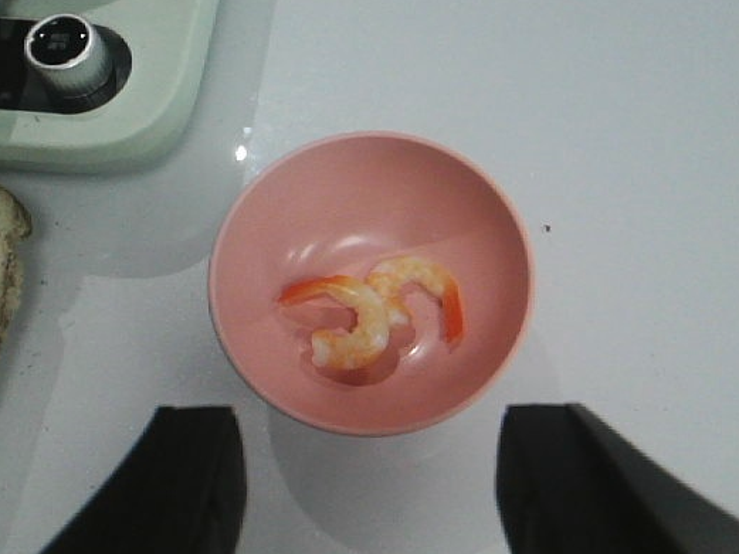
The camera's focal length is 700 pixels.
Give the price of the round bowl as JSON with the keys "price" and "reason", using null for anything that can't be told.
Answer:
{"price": null, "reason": "The photo doesn't show what the bowl cost."}
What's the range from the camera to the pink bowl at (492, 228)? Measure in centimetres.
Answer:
31.7
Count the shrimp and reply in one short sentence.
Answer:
There are two shrimp.
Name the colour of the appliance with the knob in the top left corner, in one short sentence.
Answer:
It is pale green.
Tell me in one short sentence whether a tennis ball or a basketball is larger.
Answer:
A basketball is larger than a tennis ball.
